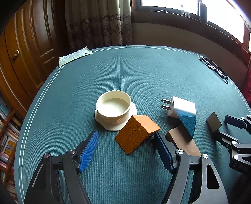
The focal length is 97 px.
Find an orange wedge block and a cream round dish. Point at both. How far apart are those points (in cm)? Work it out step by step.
Orange wedge block: at (136, 133), depth ≈ 10.3 cm
Cream round dish: at (114, 109), depth ≈ 14.0 cm
Gap across the image ≈ 3.8 cm
Depth gap = 14.0 - 10.3 = 3.7 cm
Straight-line distance = sqrt(gap across the image^2 + depth gap^2) = sqrt(3.8^2 + 3.7^2) = 5.3 cm
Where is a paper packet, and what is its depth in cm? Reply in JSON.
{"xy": [73, 55], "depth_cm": 32.0}
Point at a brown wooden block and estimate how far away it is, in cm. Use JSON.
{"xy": [183, 142], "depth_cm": 10.0}
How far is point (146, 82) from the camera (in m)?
0.195
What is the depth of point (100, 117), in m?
0.139
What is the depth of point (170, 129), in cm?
12.8
